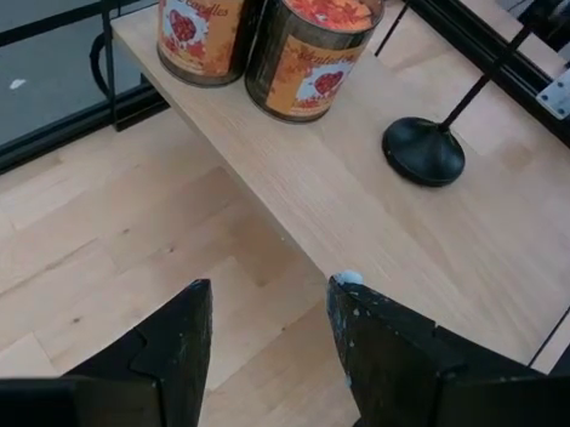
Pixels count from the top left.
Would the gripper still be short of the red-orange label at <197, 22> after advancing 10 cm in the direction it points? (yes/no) Yes.
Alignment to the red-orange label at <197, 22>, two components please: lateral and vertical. 3.4 cm left and 9.2 cm up.
